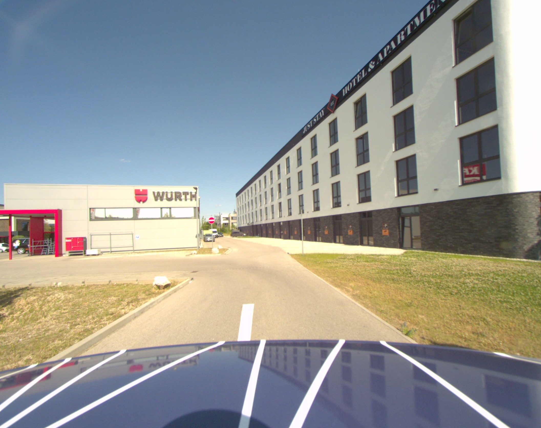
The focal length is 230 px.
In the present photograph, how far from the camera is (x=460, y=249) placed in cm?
1249

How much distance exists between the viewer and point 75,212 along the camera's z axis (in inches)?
840

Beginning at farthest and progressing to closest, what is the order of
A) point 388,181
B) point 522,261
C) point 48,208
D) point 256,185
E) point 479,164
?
point 256,185, point 48,208, point 388,181, point 479,164, point 522,261

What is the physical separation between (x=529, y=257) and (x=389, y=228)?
24.1 feet

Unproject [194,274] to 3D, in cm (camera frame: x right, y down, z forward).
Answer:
(-378, 297, 1128)

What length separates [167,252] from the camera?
20.4m

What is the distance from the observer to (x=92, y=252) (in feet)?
66.7

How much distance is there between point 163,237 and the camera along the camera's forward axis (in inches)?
924

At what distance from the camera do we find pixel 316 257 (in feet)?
47.0

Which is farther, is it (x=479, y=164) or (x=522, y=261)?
(x=479, y=164)

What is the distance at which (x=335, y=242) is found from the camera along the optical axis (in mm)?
24032

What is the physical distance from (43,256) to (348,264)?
28924mm

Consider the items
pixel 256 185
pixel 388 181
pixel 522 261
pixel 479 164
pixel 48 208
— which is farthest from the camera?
pixel 256 185

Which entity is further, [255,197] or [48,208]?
[255,197]

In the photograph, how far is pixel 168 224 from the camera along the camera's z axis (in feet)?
77.7

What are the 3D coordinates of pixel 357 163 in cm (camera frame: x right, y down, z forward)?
(746, -430, 2061)

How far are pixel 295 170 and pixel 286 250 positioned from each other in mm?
16377

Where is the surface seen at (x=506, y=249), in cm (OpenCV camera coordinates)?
(1051, 160, 1069)

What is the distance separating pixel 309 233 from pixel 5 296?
2543cm

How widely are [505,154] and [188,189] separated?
2356 cm

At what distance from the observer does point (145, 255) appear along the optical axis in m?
20.0

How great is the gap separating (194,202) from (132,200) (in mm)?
5891

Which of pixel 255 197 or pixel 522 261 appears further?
pixel 255 197
